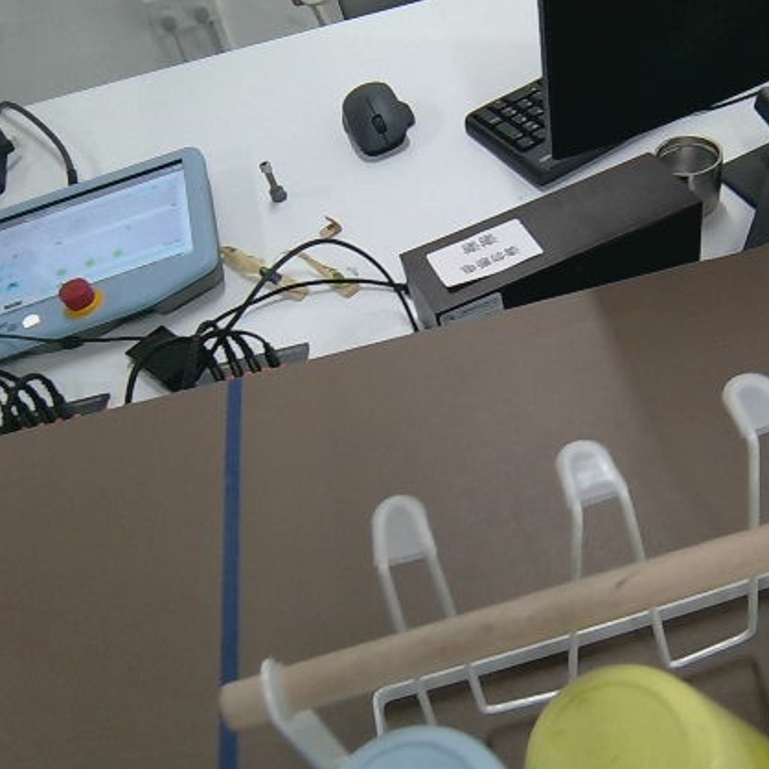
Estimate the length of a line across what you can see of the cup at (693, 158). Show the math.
Actual size: about 5.8 cm
Edges: (676, 136), (718, 190)
Size in pixels = sqrt((718 - 676)^2 + (190 - 136)^2) = 68 px
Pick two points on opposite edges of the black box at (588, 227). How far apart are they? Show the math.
Actual size: about 23.1 cm
Edges: (405, 275), (697, 200)
Size in pixels = sqrt((697 - 405)^2 + (275 - 200)^2) = 301 px
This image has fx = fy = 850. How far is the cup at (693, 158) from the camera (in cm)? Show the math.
Depth = focal length * actual size / size in pixels = 850 * 5.8 / 68 = 72.5 cm
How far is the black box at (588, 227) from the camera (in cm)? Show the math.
Depth = focal length * actual size / size in pixels = 850 * 23.1 / 301 = 65.2 cm
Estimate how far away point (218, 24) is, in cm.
223.0
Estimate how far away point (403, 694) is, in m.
0.413
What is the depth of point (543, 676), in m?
0.406
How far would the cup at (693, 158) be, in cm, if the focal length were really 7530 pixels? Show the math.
Depth = focal length * actual size / size in pixels = 7530 * 5.8 / 68 = 642.3 cm
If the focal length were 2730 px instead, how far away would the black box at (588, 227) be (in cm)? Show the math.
Depth = focal length * actual size / size in pixels = 2730 * 23.1 / 301 = 209.5 cm
